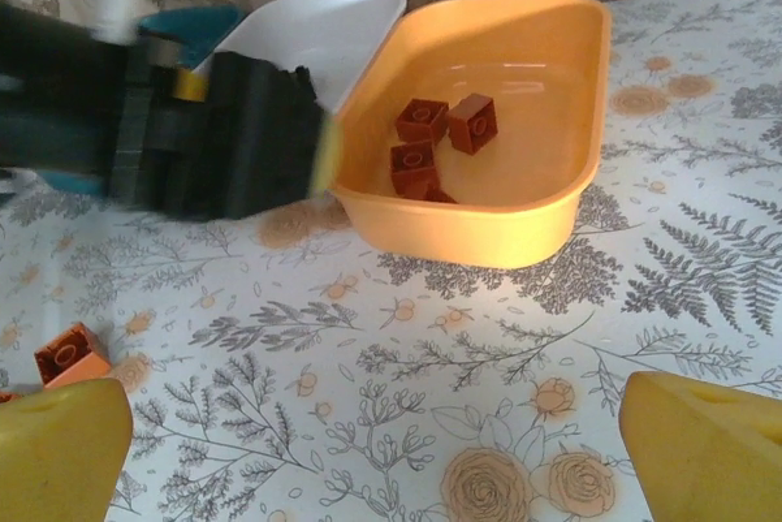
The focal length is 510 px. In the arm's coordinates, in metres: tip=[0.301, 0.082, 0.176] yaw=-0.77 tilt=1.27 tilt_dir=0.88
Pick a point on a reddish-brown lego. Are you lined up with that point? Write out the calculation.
Reddish-brown lego: at (474, 128)
Going straight down, the gripper lands: below the picture
Gap right in the picture ≈ 0.047 m
Gap up in the picture ≈ 0.264 m
Picture right, in the arm's axes = (cos(yaw), sin(yaw)) = (cos(-0.77), sin(-0.77)) = (0.718, -0.696)
Picture up, in the arm's axes = (-sin(yaw), cos(yaw)) = (0.696, 0.718)
Move = gap right · picture right + gap up · picture up = 0.047 · (0.718, -0.696) + 0.264 · (0.696, 0.718) = (0.217, 0.157) m
Goal = tip + move = (0.301, 0.082) + (0.217, 0.157) = (0.518, 0.239) m
Distance to move = √(0.217² + 0.157²) = 0.268 m
Lined up (within 0.02 m)? 0.268 ≥ 0.02, so no
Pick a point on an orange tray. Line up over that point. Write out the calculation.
Orange tray: at (531, 50)
Going straight down, the gripper lands: below the picture
Gap right in the picture ≈ 0.111 m
Gap up in the picture ≈ 0.360 m
Picture right, in the arm's axes = (cos(yaw), sin(yaw)) = (cos(-0.77), sin(-0.77)) = (0.718, -0.696)
Picture up, in the arm's axes = (-sin(yaw), cos(yaw)) = (0.696, 0.718)
Move = gap right · picture right + gap up · picture up = 0.111 · (0.718, -0.696) + 0.360 · (0.696, 0.718) = (0.330, 0.181) m
Goal = tip + move = (0.301, 0.082) + (0.330, 0.181) = (0.631, 0.263) m
Distance to move = √(0.330² + 0.181²) = 0.376 m
Already lined up (within 0.02 m)? 0.376 ≥ 0.02, so no
